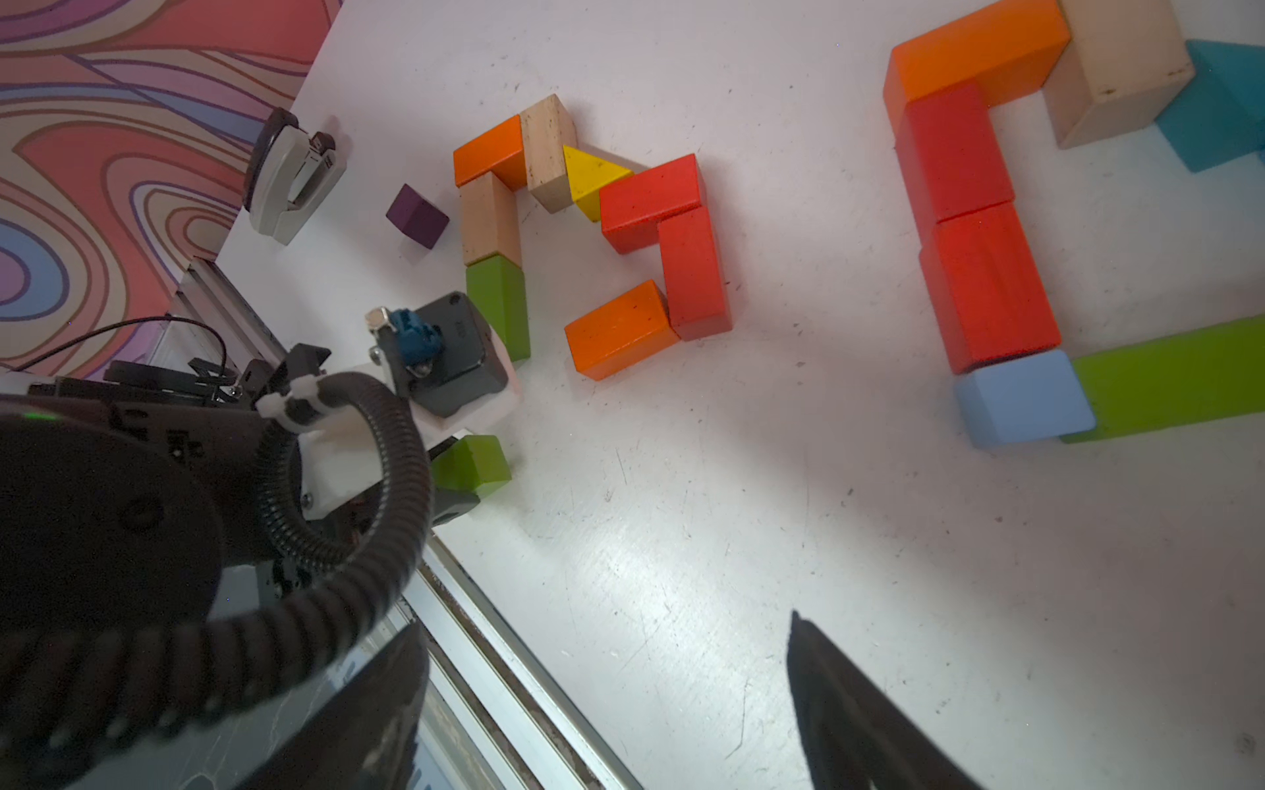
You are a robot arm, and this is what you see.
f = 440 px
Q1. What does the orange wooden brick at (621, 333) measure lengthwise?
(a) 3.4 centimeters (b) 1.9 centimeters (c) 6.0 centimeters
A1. (c) 6.0 centimeters

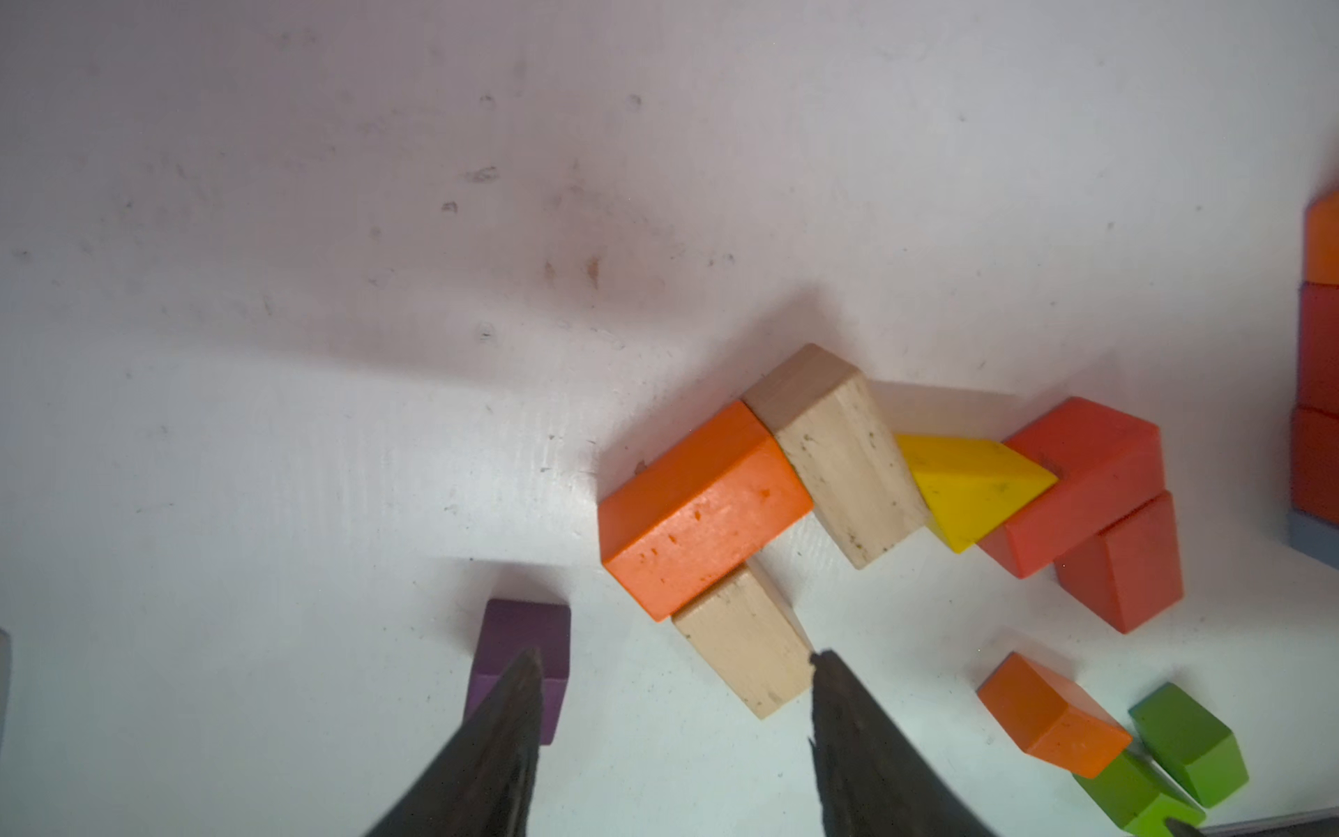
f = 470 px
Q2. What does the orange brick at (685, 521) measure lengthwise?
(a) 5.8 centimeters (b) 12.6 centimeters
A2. (a) 5.8 centimeters

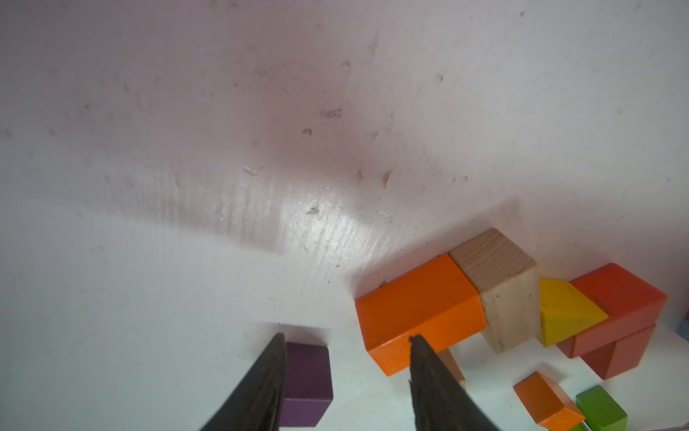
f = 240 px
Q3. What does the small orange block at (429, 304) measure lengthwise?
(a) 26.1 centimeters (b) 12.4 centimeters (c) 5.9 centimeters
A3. (c) 5.9 centimeters

